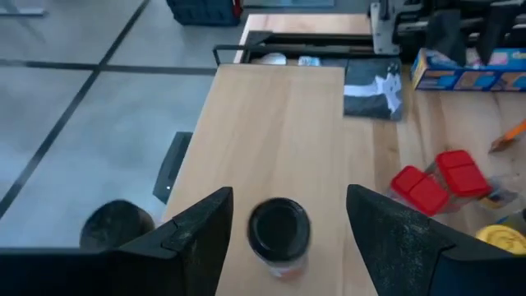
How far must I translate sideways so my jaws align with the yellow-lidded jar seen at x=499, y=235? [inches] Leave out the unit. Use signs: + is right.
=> 9.6
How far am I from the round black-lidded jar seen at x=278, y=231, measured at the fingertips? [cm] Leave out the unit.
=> 7.7
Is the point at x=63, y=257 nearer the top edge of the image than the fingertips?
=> no
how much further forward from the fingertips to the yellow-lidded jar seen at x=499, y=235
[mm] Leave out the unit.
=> 143
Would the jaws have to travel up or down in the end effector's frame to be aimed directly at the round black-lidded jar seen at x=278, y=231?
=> down
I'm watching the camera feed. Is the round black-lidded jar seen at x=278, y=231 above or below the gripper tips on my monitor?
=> below
